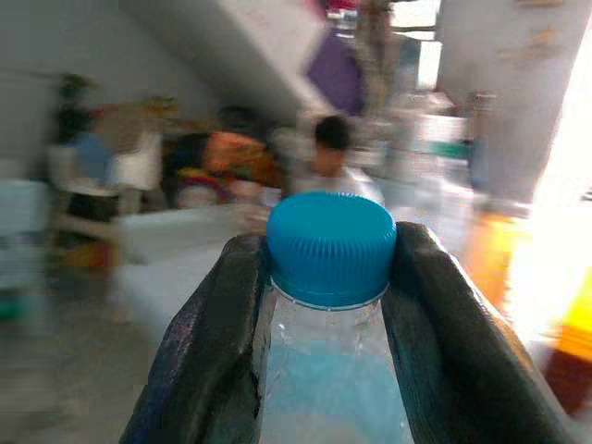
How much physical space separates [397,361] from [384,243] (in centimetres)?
2.7

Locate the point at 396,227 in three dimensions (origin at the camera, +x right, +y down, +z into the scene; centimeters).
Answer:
(2.3, 0.2, 8.8)

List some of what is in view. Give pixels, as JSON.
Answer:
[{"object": "bottle", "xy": [330, 371]}]

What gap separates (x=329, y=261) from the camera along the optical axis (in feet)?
0.253

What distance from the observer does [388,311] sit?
0.088 metres

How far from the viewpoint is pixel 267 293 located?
8.0 centimetres

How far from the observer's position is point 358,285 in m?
0.080

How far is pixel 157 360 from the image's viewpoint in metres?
0.061

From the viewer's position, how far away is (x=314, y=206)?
93 mm

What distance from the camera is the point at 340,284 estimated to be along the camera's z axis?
0.260 feet

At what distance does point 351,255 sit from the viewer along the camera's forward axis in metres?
0.077

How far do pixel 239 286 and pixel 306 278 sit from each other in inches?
0.69

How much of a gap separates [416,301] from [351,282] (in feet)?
0.048

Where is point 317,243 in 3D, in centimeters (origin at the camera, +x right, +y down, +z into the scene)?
(0.4, 0.5, 7.8)

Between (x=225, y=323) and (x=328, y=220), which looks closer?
(x=225, y=323)

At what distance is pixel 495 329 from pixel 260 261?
0.044 m
